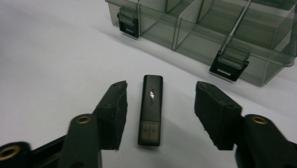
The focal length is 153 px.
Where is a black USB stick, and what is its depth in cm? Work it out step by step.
Location: (151, 108)
Opposite edges: (141, 109), (161, 111)
Size in the image = √((161 - 141)² + (111 - 109)²) = 20 px
Physical size ≈ 1.6 cm
Depth = focal length · physical size / size in the image = 153 · 1.6 / 20 = 12.2 cm
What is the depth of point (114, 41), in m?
0.186
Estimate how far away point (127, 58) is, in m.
0.168
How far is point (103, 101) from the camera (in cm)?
7.3
